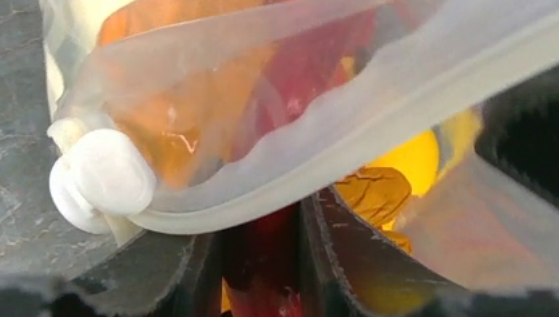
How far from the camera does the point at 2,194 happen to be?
0.283 m

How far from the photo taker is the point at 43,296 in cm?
3.5

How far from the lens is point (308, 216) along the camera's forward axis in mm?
107

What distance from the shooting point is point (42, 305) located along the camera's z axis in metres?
0.035

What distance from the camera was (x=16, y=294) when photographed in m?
0.035

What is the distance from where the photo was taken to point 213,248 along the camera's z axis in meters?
0.092

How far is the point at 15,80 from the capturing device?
0.288m

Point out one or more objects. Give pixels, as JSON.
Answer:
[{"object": "yellow pepper", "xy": [417, 162]}, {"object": "white slider", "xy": [96, 175]}]

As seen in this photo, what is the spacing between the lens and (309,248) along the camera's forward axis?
0.095 metres
